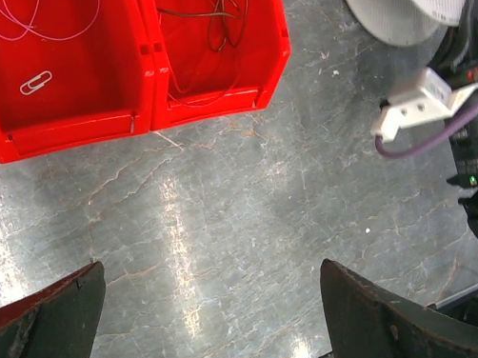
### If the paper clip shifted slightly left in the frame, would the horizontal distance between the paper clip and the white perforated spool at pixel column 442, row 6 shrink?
no

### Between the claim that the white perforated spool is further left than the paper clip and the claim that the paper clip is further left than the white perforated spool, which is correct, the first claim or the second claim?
the second claim

